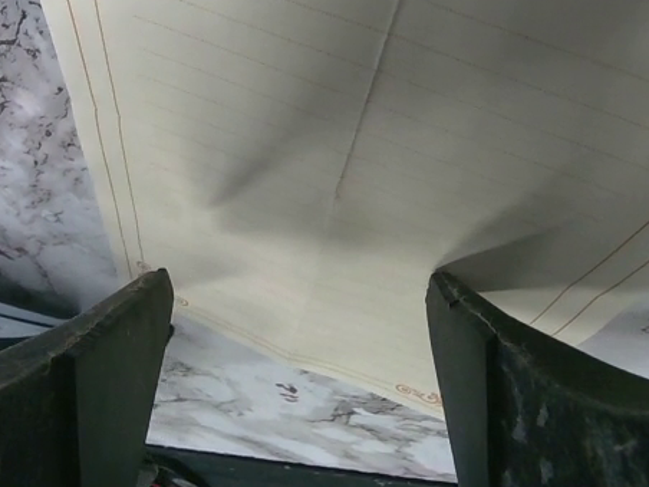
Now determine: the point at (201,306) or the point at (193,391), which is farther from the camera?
point at (193,391)

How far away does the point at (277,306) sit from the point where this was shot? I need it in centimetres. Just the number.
19.4

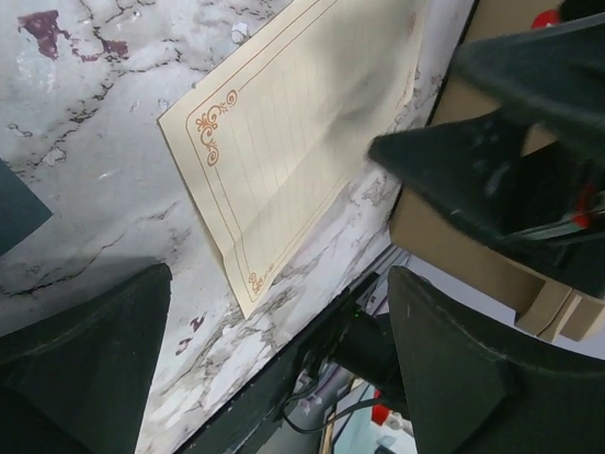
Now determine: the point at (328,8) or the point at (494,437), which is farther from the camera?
point at (328,8)

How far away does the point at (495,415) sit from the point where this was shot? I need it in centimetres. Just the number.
6.9

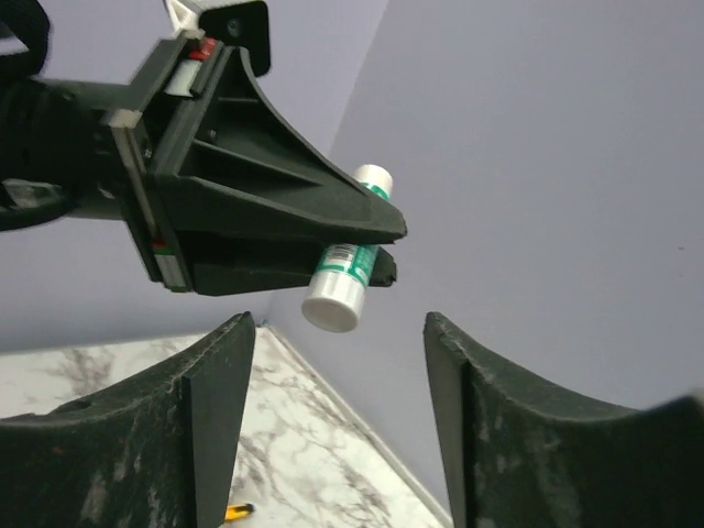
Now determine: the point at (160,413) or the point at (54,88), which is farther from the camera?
point at (54,88)

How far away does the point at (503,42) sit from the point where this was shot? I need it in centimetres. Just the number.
62.3

